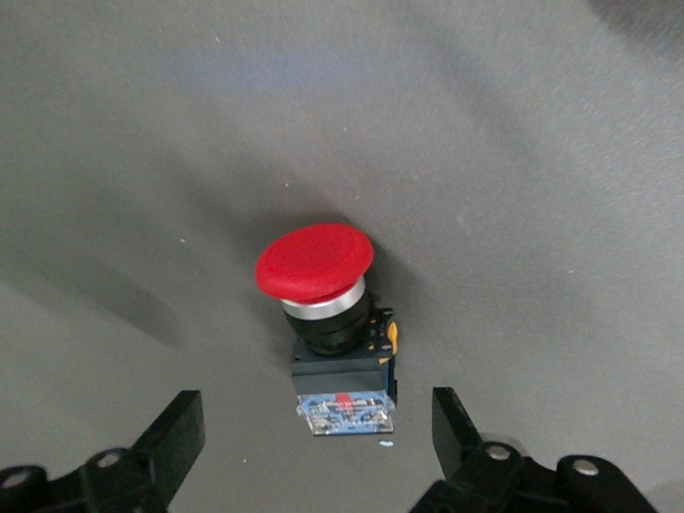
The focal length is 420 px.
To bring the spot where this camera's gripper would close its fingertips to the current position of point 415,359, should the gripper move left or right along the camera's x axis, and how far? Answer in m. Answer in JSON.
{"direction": "right", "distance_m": 0.039}

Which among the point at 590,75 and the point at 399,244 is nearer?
the point at 590,75

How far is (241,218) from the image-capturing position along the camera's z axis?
0.148m

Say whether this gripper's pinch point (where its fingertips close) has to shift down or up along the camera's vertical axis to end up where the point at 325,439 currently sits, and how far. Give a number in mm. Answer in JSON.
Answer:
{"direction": "down", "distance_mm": 25}

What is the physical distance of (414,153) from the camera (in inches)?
5.12

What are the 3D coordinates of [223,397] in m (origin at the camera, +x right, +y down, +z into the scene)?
(-0.057, 0.064, 0.195)

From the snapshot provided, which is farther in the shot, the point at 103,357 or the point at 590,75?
the point at 103,357

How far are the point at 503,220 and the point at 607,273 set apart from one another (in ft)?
0.138

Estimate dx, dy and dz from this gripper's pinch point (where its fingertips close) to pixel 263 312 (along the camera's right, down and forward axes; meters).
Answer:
(-0.023, -0.041, 0.003)

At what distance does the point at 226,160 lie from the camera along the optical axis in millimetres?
138

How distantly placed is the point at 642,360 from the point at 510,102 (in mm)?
114

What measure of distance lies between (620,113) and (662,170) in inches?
0.91

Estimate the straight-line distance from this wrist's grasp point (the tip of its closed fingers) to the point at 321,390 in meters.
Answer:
0.032

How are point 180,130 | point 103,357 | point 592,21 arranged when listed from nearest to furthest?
1. point 592,21
2. point 180,130
3. point 103,357

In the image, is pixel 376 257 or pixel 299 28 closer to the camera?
pixel 299 28

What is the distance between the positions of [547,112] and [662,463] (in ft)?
0.553

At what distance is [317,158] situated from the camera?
0.441 ft

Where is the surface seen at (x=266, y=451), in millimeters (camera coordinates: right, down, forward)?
(-40, 97, 211)

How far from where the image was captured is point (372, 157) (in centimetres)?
13.2

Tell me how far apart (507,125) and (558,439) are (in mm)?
143

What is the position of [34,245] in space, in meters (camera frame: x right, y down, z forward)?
(-0.124, -0.006, 0.164)

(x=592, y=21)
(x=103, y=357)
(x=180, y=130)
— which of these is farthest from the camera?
(x=103, y=357)

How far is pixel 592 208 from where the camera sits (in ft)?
0.433

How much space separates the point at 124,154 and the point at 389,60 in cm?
9.4

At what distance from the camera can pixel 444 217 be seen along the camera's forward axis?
0.456ft

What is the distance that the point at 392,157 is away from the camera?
0.131 metres

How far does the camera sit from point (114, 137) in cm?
13.9
